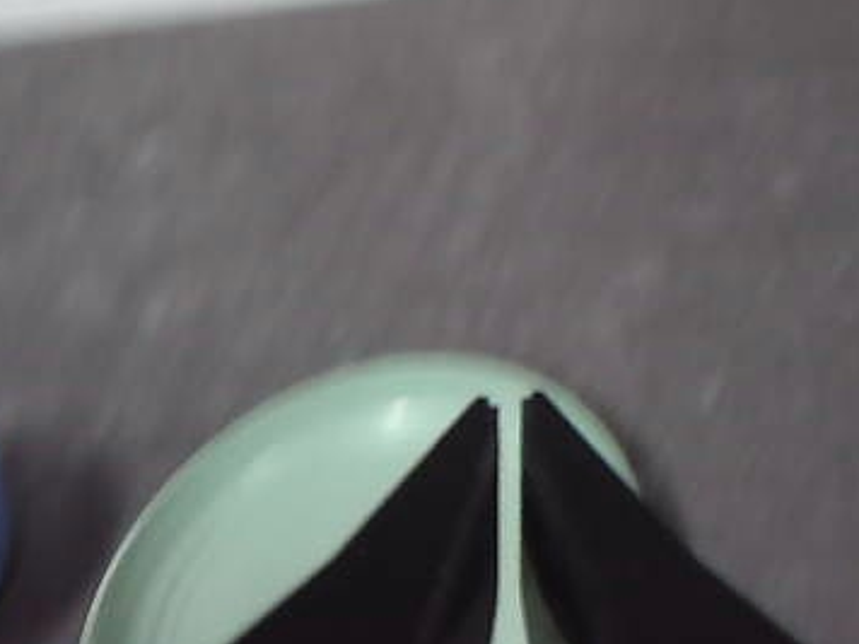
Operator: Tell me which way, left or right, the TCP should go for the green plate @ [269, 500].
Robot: left
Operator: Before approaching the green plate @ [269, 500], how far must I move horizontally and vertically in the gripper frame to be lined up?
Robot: left by 9.4 centimeters, down by 20.9 centimeters
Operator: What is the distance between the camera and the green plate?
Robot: 43.6 centimeters
